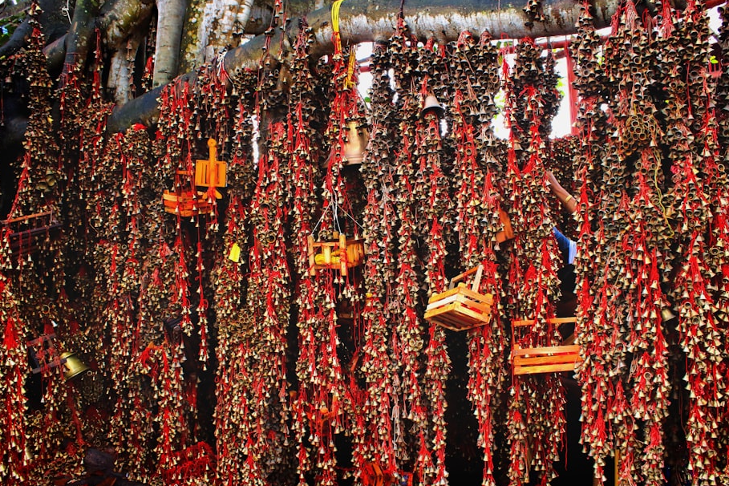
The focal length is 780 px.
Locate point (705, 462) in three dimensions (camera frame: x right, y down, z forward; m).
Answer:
(1.50, 0.96, 3.44)

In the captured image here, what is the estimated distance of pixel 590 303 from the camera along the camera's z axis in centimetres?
384

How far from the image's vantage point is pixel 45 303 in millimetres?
5808

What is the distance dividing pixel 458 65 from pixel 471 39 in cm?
19

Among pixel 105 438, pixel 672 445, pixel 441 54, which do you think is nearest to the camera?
pixel 672 445

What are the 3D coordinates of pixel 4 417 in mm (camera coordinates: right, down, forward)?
(-2276, 1103, 4941)

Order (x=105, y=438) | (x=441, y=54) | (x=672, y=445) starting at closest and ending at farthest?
(x=672, y=445) < (x=441, y=54) < (x=105, y=438)

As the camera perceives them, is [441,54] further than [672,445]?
Yes

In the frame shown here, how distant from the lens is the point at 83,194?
228 inches

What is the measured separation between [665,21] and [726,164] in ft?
2.49

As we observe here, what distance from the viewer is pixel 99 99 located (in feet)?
19.5

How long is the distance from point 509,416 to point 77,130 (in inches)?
152

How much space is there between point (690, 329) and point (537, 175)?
1.14m

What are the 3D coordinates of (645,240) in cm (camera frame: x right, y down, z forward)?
(133, -1, 369)

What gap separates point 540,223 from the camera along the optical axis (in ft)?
13.5

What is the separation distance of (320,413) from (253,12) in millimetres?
4097

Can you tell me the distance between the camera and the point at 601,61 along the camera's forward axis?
4.08m

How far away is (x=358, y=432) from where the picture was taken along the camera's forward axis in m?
4.48

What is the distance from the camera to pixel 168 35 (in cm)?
615

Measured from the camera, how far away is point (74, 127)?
587 cm

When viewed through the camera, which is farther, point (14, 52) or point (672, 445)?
point (14, 52)

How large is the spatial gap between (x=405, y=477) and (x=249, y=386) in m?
1.11

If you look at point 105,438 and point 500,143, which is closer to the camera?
point 500,143
